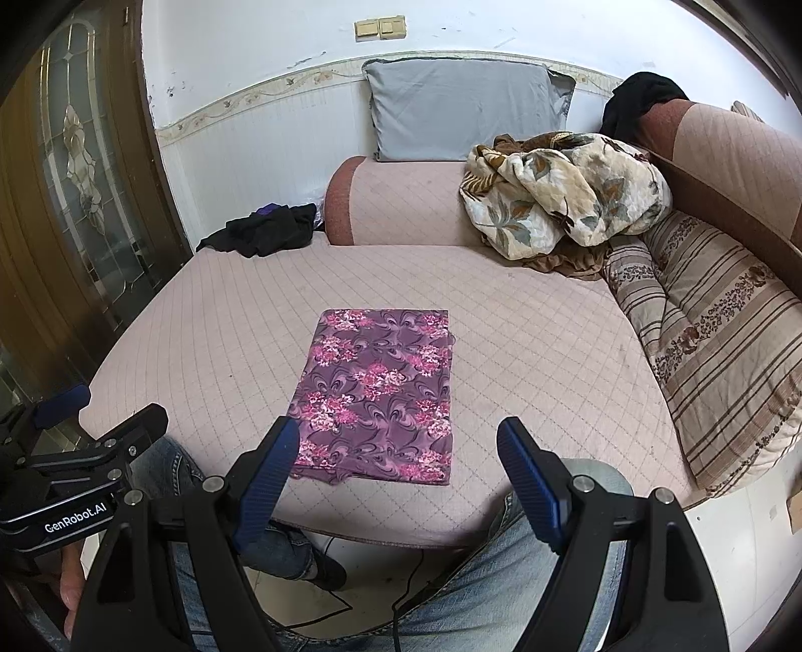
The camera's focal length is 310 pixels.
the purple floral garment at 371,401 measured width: 9.0 inches.
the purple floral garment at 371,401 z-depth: 16.8 inches.
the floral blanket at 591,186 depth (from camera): 19.7 inches.
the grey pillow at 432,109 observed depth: 27.1 inches.
